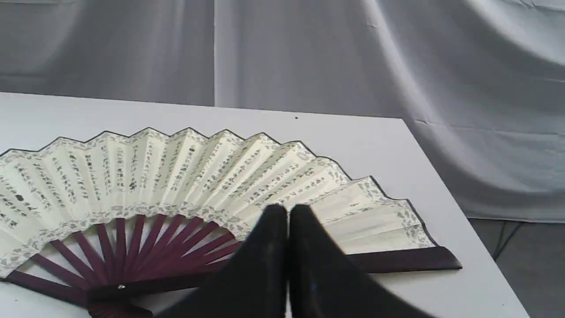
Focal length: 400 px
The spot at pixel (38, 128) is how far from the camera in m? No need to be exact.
0.57
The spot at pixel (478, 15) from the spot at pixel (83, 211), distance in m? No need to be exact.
1.32
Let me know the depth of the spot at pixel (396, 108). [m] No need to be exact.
1.45
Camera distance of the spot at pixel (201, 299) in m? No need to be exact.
0.07
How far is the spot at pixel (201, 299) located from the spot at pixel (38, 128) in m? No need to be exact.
0.61
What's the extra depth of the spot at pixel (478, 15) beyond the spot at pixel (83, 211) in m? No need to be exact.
0.90
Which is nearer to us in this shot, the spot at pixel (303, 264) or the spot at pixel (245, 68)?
spot at pixel (303, 264)
